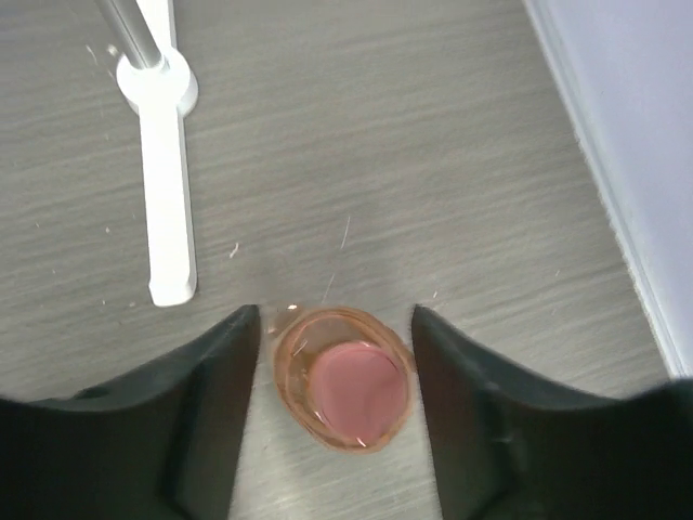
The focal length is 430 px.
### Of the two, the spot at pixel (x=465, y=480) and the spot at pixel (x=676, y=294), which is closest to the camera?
Pretty sure it's the spot at pixel (x=465, y=480).

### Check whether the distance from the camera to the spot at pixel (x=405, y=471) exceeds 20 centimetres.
Yes.

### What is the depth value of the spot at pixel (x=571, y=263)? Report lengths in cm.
Approximately 36.8 centimetres.

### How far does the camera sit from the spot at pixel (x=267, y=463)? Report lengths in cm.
Estimated at 31.4 centimetres.

